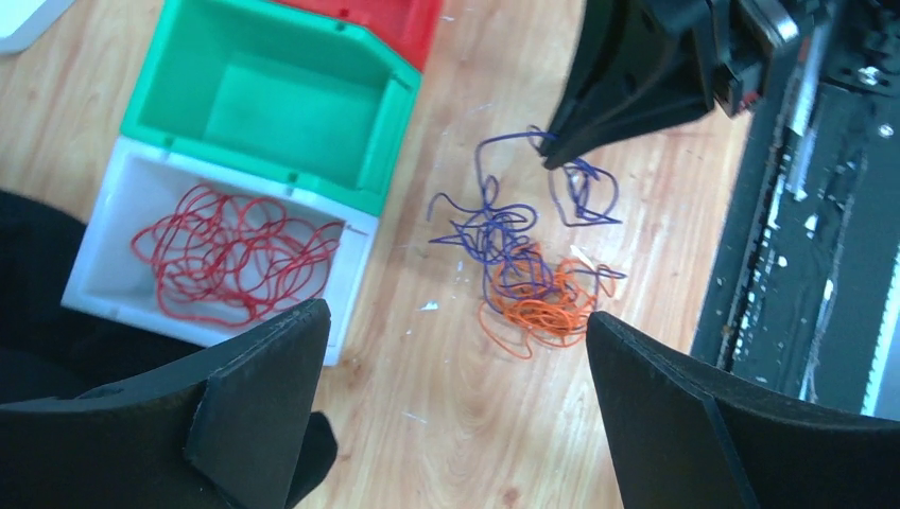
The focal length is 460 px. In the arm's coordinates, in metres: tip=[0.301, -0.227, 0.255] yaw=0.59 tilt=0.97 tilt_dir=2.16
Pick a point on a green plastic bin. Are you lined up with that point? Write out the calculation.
Green plastic bin: pixel (276, 92)
Going straight down, the gripper lands at: (460, 308)
Error right in the picture ~ -0.161 m
Error up in the picture ~ 0.182 m
Picture right, in the arm's axes = (cos(yaw), sin(yaw)) = (cos(0.59), sin(0.59)) = (0.831, 0.556)
Picture up, in the arm's axes = (-sin(yaw), cos(yaw)) = (-0.556, 0.831)
Move = error right * picture right + error up * picture up = -0.161 * (0.831, 0.556) + 0.182 * (-0.556, 0.831) = (-0.235, 0.062) m
Goal = tip + move = (0.301, -0.227) + (-0.235, 0.062) = (0.066, -0.165) m
Distance to move = sqrt((-0.235)**2 + 0.062**2) = 0.243 m
Lined up (within 0.02 m)? 0.243 >= 0.02, so no
